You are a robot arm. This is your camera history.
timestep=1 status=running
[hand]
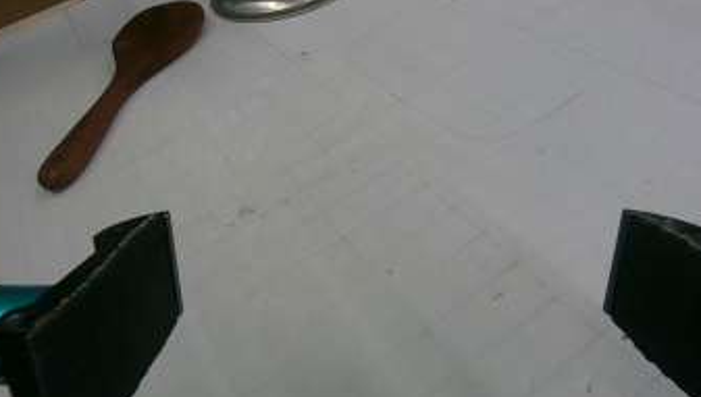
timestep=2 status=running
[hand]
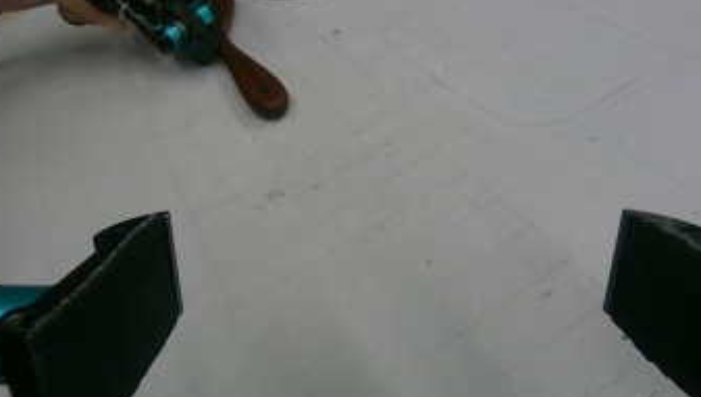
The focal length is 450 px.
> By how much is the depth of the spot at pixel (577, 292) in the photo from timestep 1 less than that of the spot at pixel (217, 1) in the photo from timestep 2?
18.3 cm.
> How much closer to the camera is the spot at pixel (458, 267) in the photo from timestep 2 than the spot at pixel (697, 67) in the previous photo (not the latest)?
6.4 cm.
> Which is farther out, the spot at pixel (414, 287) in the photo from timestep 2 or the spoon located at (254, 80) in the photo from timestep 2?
The spoon located at (254, 80) in the photo from timestep 2.
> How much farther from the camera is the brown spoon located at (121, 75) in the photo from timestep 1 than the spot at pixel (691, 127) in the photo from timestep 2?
13.2 cm.
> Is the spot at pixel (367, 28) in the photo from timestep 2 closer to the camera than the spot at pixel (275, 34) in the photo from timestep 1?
Yes.
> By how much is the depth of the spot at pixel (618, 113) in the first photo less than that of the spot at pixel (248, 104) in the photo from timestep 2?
3.8 cm.
